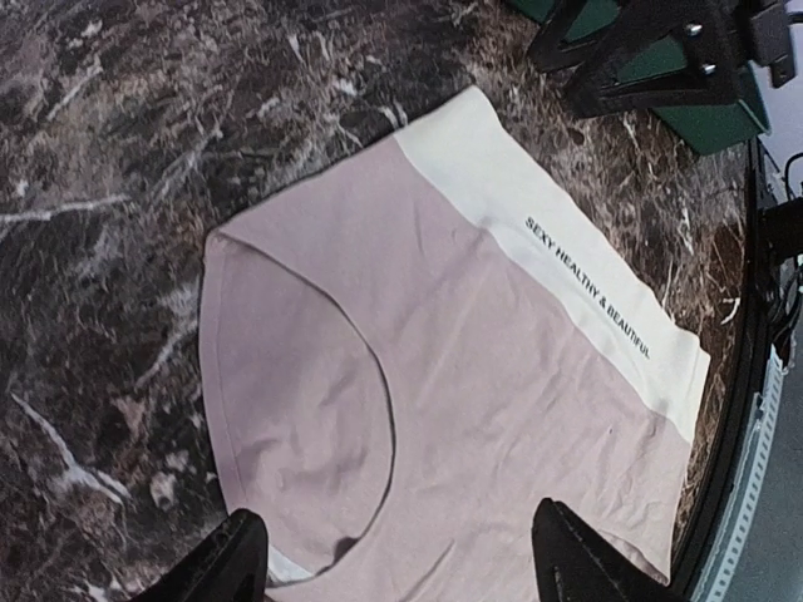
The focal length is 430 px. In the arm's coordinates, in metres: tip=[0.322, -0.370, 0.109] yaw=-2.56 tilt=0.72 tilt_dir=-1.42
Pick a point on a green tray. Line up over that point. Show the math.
Green tray: at (712, 128)
Where the gripper would land: (326, 472)
Offset right in the picture ≈ 0.339 m
Offset up in the picture ≈ 0.255 m
Picture right, in the arm's axes = (cos(yaw), sin(yaw)) = (cos(-2.56), sin(-2.56)) = (-0.836, -0.549)
Picture up, in the arm's axes = (-sin(yaw), cos(yaw)) = (0.549, -0.836)
Move = offset right · picture right + offset up · picture up = 0.339 · (-0.836, -0.549) + 0.255 · (0.549, -0.836) = (-0.143, -0.399) m
Goal = tip + move = (0.322, -0.370) + (-0.143, -0.399) = (0.179, -0.769) m
Length of the move = √((-0.143)² + (-0.399)²) = 0.424 m
Lined up to begin with (within 0.02 m)? 0.424 ≥ 0.02, so no
